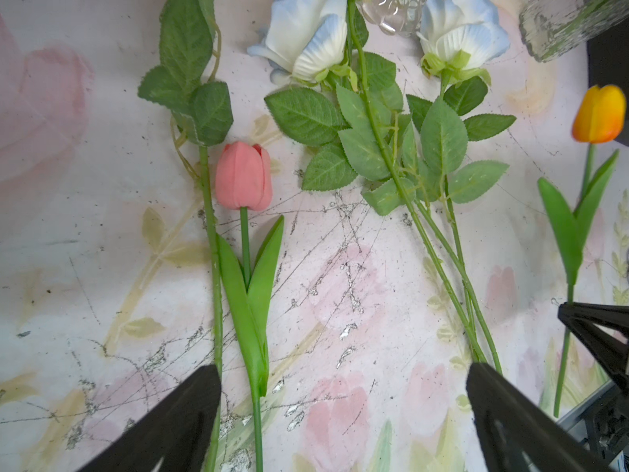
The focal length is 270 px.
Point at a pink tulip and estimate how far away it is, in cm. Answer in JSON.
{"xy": [244, 179], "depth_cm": 16.8}
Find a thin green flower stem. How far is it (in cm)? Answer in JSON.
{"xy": [208, 200], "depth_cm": 17.8}
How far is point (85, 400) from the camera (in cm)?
15.6
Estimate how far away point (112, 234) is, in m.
0.165
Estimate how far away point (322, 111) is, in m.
0.212
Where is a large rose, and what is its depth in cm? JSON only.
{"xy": [305, 40], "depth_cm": 17.6}
